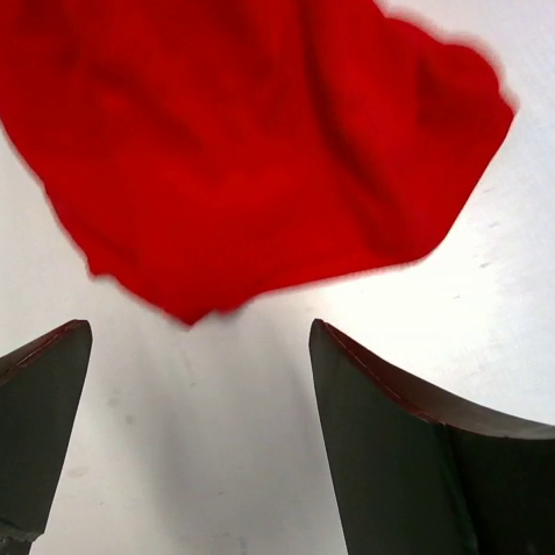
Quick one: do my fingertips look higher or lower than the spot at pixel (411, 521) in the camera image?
Higher
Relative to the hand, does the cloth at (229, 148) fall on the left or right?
Right
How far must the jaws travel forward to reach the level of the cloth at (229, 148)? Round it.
0.15 metres
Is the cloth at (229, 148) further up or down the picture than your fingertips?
Up
